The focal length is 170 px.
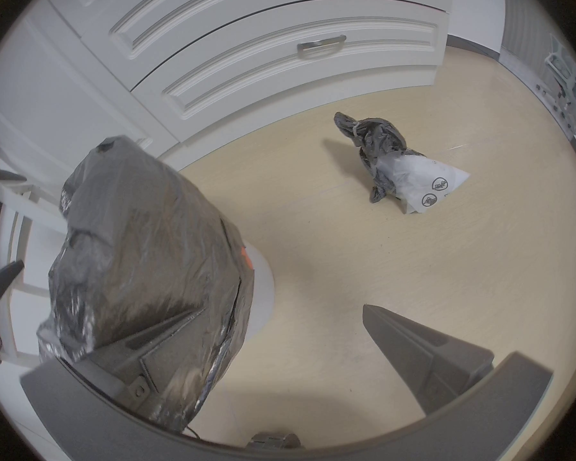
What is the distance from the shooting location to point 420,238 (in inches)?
9.00

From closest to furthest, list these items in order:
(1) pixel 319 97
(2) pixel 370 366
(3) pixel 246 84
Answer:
(2) pixel 370 366 < (3) pixel 246 84 < (1) pixel 319 97

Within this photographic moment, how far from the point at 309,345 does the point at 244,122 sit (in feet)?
1.635

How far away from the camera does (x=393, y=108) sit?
1.065ft

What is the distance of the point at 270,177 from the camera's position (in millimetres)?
343

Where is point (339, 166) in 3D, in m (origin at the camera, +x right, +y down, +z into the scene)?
(0.102, -0.125, 0.309)

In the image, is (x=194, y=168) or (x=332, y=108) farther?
(x=194, y=168)

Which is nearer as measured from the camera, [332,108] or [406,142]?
[406,142]

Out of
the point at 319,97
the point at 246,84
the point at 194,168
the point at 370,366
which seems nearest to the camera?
the point at 370,366

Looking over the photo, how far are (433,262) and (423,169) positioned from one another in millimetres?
143

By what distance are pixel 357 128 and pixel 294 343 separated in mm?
329

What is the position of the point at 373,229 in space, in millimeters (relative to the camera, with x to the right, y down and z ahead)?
(141, -2, 256)

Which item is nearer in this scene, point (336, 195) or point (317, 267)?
point (317, 267)

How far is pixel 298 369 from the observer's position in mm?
213

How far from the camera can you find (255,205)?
1.085 ft

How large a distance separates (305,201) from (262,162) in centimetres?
14.9

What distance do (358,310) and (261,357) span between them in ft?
0.567

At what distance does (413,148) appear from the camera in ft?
0.915

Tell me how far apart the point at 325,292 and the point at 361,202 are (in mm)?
164

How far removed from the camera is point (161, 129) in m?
0.298

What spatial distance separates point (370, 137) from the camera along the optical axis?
0.190 meters

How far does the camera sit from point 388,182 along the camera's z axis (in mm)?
232

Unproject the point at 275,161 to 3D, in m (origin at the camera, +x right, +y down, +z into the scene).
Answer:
(-0.027, -0.155, 0.354)
